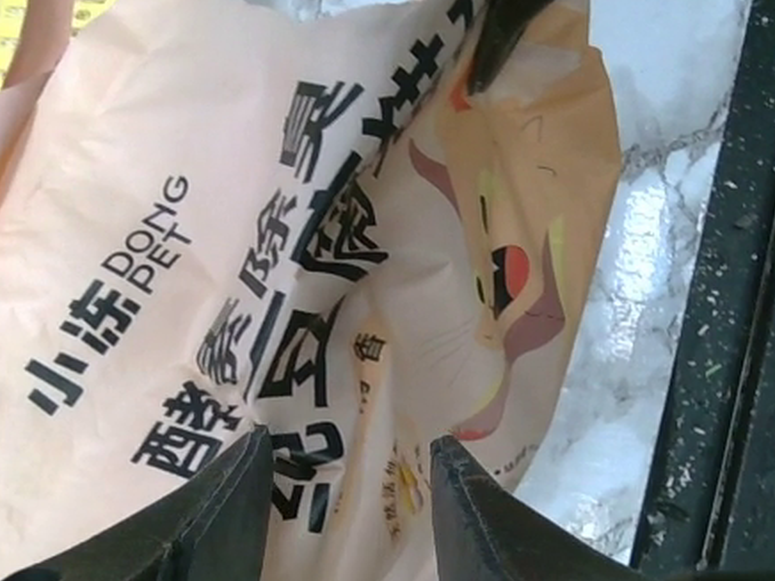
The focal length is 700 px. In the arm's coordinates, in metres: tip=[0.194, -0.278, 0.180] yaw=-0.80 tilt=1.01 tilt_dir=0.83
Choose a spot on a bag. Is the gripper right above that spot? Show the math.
Bag: at (255, 215)
Spot straight below the gripper: (353, 453)
Error right in the image ≈ -0.023 m
Error up in the image ≈ 0.056 m
Image right, in the arm's axes = (cos(yaw), sin(yaw)) = (cos(-0.80), sin(-0.80)) = (0.697, -0.717)
Image up, in the arm's axes = (-sin(yaw), cos(yaw)) = (0.717, 0.697)
Move = error right * image right + error up * image up = -0.023 * (0.697, -0.717) + 0.056 * (0.717, 0.697) = (0.024, 0.056) m
Target = tip + move = (0.194, -0.278) + (0.024, 0.056) = (0.218, -0.222) m
Distance to move = sqrt(0.024^2 + 0.056^2) = 0.061 m
Lined up (within 0.02 m)? 0.061 >= 0.02, so no
